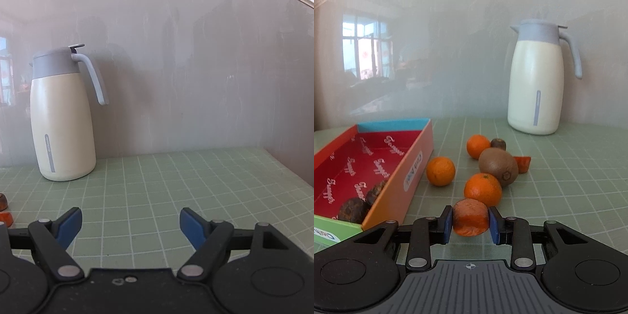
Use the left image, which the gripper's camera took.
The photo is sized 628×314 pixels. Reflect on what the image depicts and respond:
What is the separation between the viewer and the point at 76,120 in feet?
1.189

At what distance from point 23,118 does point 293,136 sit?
0.808 metres

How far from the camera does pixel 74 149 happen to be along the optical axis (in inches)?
14.67

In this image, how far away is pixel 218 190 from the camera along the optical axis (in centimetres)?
35.6

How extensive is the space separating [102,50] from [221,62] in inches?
11.69

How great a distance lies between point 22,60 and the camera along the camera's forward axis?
39.7 centimetres

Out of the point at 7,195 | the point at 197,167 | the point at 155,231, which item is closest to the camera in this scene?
the point at 155,231

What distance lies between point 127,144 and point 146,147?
0.159 ft

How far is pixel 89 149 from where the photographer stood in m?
0.404

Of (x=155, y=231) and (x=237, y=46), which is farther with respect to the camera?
(x=237, y=46)

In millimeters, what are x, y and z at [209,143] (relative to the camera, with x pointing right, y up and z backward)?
(141, 38, -551)

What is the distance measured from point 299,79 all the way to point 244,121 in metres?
0.277

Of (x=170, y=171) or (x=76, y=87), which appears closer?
(x=76, y=87)

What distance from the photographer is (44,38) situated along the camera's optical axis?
0.391m

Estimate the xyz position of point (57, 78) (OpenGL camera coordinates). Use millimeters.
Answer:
(-174, 143, -327)

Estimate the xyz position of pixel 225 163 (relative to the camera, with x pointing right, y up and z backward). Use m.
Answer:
(0.156, -0.015, -0.459)

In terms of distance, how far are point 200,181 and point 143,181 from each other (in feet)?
0.357

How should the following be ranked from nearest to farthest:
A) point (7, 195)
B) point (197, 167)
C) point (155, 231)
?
point (155, 231) → point (7, 195) → point (197, 167)

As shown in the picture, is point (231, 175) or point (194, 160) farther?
point (194, 160)

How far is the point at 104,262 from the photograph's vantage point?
21.0 cm

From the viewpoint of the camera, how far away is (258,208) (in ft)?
0.990

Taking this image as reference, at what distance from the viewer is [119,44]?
432mm

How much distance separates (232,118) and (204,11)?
0.292 meters
